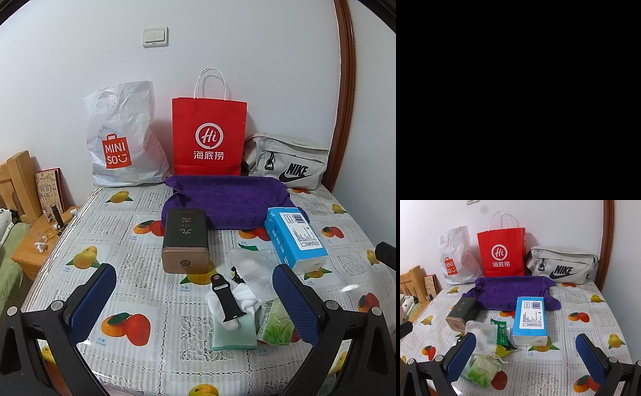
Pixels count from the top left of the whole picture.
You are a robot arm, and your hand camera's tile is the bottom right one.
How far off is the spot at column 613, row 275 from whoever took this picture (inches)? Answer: 20.5
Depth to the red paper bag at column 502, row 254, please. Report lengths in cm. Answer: 55.9
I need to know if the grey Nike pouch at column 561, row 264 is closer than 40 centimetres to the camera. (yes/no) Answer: no
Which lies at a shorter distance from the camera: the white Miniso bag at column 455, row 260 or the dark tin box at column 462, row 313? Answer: dark tin box
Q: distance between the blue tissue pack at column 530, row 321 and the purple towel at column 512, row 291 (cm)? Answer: 24.4
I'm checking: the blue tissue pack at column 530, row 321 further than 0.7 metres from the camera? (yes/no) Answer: no
